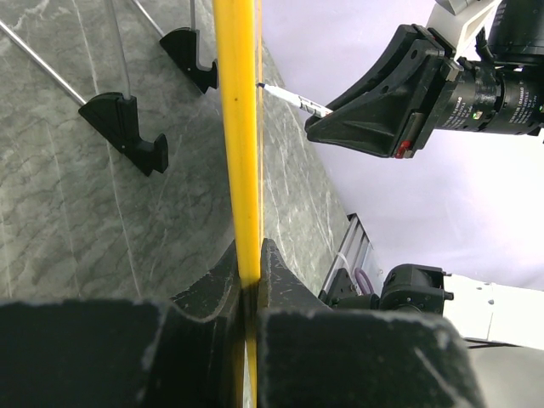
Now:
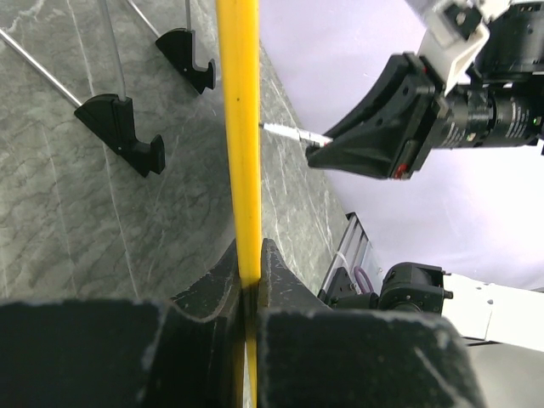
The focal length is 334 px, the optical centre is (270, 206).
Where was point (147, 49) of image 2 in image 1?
[151, 48]
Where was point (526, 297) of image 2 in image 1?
[527, 301]
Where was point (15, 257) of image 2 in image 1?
[19, 255]
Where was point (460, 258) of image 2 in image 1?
[460, 257]
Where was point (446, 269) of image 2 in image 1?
[446, 269]
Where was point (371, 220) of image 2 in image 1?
[372, 220]
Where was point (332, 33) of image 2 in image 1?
[336, 34]
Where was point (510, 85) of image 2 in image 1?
moved
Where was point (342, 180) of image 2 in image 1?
[344, 179]
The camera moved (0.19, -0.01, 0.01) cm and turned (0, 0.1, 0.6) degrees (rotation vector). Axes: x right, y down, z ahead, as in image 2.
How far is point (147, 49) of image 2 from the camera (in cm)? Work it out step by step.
Match in image 1: (151, 48)
Lens distortion: small
Corrected for the turn = (151, 48) rotated by (0, -0.1, -0.6) degrees = (149, 49)
Parallax in x = 149 - 147 = 2 px, too small to triangulate
Depth by eye ≈ 33.6 cm
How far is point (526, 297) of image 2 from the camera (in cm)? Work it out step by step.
Match in image 1: (527, 301)
Lens distortion: small
Corrected for the turn = (527, 301) rotated by (0, -0.1, -0.6) degrees = (527, 298)
Parallax in x = 527 - 526 = 1 px, too small to triangulate
Depth by eye ≈ 36.0 cm
